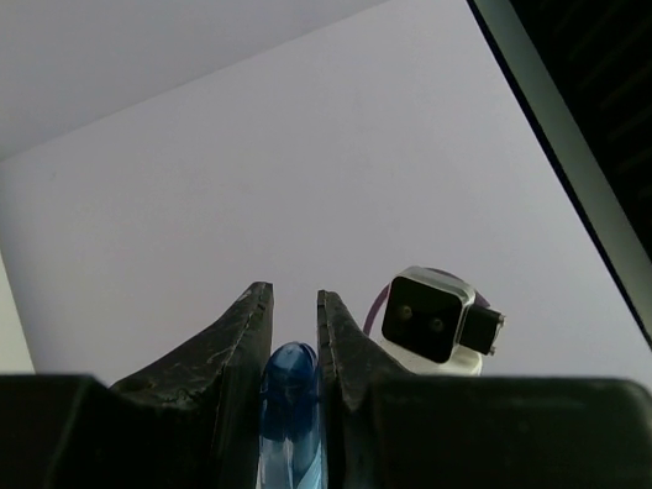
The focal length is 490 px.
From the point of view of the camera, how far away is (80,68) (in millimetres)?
693

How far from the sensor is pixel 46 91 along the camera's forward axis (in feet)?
2.319

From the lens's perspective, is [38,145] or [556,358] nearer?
[556,358]

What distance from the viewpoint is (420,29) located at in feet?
2.794

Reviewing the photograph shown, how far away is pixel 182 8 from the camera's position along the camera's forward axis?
66.3 cm

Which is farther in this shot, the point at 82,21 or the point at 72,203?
the point at 72,203

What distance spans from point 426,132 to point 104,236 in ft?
1.851

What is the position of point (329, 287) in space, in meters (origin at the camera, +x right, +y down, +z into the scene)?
(0.004, 0.068, 0.773)

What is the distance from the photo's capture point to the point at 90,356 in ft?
2.487

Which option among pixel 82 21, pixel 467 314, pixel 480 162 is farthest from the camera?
pixel 480 162

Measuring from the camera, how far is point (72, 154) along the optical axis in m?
0.824

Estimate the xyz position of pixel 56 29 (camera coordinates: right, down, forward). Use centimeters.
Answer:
(-34.6, -27.6, 60.7)

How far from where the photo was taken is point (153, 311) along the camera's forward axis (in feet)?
2.528

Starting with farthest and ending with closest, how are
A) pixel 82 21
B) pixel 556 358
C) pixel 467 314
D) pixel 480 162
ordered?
1. pixel 480 162
2. pixel 556 358
3. pixel 82 21
4. pixel 467 314

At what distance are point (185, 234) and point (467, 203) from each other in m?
0.462

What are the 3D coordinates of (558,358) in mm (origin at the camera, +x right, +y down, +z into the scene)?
(356, 175, 747)

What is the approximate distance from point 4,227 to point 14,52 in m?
0.320

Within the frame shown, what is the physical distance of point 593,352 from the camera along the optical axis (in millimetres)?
749

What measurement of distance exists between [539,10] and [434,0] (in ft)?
4.245

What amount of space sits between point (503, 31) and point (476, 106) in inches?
59.72

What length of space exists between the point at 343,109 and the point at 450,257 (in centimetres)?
30.5

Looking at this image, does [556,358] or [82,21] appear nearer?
[82,21]

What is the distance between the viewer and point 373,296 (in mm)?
768
